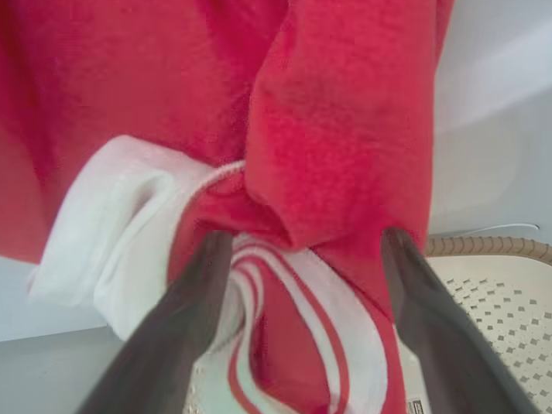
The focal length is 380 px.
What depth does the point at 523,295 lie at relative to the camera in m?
0.236

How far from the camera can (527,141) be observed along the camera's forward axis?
0.634 feet

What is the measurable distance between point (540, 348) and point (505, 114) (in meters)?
0.165

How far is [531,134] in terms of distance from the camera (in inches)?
7.34

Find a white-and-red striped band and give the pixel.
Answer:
[305,373]

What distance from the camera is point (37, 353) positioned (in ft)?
1.142

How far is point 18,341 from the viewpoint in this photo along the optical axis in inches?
13.91

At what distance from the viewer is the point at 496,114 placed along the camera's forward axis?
0.166 metres

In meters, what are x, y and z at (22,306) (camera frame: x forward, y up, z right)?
(0.293, -0.075, -0.190)

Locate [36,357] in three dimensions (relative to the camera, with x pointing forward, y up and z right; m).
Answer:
(0.347, -0.136, -0.215)

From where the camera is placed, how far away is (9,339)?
35.1 centimetres

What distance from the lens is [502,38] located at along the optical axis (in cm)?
12.7

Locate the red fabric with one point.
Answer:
[335, 101]

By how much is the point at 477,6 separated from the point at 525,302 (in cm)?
20.0
